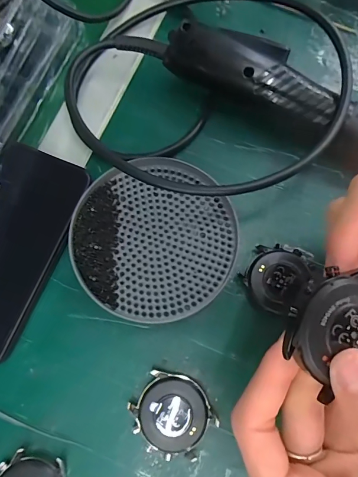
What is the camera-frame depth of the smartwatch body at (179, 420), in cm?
22.0
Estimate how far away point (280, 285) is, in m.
0.231
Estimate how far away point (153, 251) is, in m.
0.237
